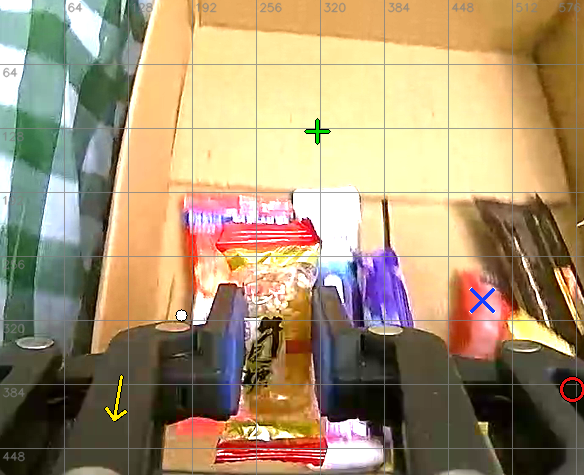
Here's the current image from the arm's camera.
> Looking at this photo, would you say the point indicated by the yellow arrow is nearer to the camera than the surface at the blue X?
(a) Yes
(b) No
a
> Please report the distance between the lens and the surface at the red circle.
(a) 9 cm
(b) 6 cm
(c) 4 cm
a
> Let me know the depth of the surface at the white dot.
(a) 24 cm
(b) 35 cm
b
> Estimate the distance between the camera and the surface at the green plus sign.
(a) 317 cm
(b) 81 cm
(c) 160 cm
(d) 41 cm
d
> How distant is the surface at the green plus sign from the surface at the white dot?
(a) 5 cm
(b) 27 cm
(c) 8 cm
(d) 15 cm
d
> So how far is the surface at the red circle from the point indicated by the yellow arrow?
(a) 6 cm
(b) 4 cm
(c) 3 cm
a
